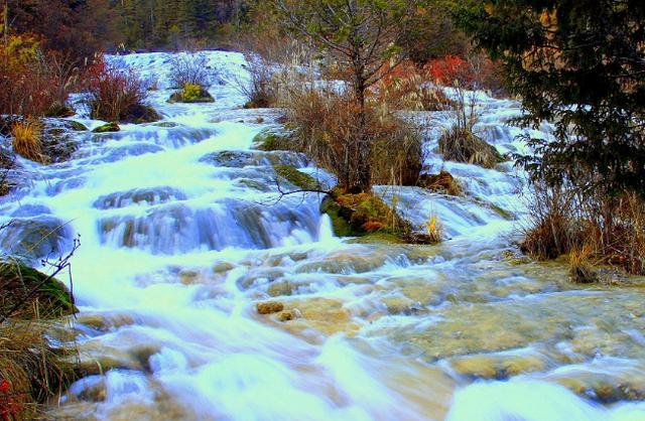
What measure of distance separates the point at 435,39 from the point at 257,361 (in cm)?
1074

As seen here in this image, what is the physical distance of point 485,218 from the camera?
8219 millimetres

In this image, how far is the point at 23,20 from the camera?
72.4ft

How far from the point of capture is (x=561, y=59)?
191 inches

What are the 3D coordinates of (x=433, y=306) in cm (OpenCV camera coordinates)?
(88, 76, 453)

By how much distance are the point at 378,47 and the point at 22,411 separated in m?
7.16

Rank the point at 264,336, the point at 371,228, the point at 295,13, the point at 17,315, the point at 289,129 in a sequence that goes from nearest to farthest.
1. the point at 17,315
2. the point at 264,336
3. the point at 371,228
4. the point at 295,13
5. the point at 289,129

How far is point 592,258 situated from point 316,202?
143 inches

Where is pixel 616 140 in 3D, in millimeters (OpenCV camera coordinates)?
(2316, -552, 4520)

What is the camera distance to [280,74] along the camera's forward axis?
1273cm

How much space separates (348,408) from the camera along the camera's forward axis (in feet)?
10.1

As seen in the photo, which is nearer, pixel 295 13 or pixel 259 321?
pixel 259 321

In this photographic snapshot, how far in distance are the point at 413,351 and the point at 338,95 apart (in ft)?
20.5

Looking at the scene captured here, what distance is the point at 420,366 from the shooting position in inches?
136

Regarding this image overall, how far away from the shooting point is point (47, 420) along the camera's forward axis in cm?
268

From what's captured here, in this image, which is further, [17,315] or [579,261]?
[579,261]

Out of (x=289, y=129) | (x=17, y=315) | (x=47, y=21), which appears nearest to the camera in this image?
(x=17, y=315)

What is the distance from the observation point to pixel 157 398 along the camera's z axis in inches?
120

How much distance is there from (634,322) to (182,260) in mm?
4362

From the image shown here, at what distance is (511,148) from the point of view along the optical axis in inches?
493

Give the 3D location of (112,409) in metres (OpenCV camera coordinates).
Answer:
(-1.07, 1.01, 2.91)

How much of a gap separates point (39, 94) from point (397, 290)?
9506mm
